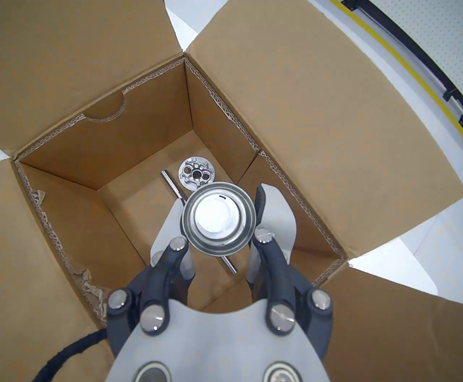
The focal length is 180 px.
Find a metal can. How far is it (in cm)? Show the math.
Pixel: (219, 214)
Endpoints: (209, 254), (229, 183)
Size in pixels = √((229 − 209)² + (254 − 183)²) = 74 px
True size ≈ 3.9 cm
Distance = focal length × true size / size in pixels = 180 × 3.9 / 74 = 9.5 cm
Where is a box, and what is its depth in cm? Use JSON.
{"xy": [105, 104], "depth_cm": 19.2}
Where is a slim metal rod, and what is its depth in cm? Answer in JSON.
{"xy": [164, 173], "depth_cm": 32.6}
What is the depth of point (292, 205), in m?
0.202
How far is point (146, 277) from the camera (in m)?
0.073
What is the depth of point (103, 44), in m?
0.162
